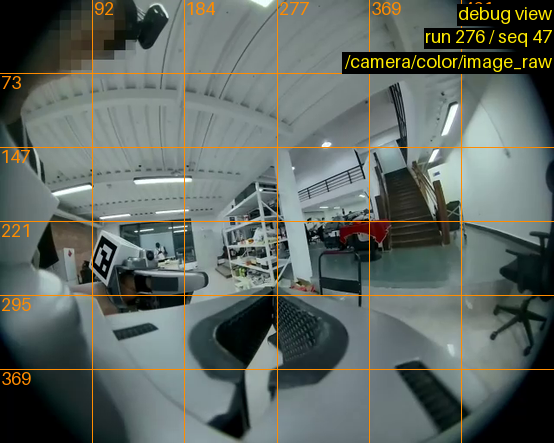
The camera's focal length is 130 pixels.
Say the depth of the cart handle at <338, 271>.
Maybe 7.3 ft.
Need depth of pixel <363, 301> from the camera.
Pixel <363, 301> sits about 4.5 ft away.
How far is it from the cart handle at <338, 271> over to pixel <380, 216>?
About 5.5 ft apart.
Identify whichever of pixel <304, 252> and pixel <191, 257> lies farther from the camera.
That would be pixel <191, 257>.
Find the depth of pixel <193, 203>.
Close to 15.4 ft.
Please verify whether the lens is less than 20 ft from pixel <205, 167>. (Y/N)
Y
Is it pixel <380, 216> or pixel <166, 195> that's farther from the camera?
Looks like pixel <166, 195>.
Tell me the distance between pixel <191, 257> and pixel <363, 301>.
Roughly 21.1 ft in a straight line.
